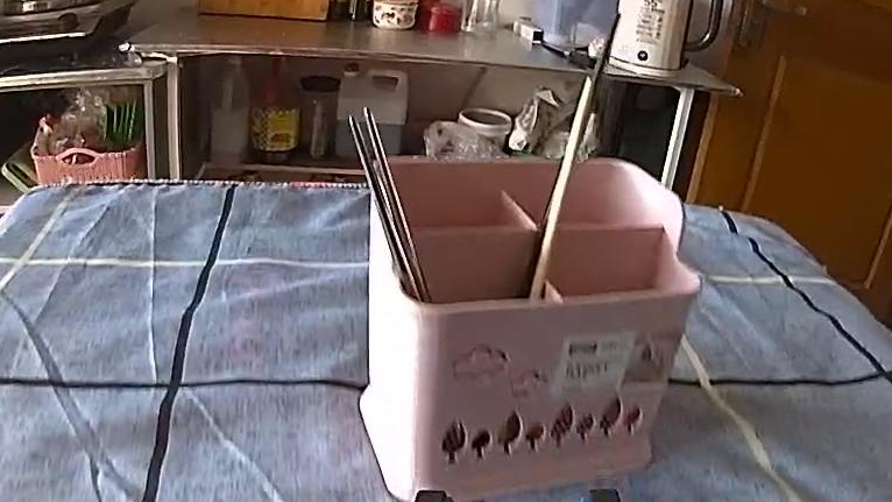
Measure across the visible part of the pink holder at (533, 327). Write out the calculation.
Physical size: about 17.0 cm
Edge pixels: (528, 489), (530, 162)
Apparent size = sqrt((530 - 528)^2 + (489 - 162)^2) = 327 px
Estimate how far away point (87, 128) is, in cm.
115.3
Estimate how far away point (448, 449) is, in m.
0.333
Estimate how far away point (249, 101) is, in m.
1.476
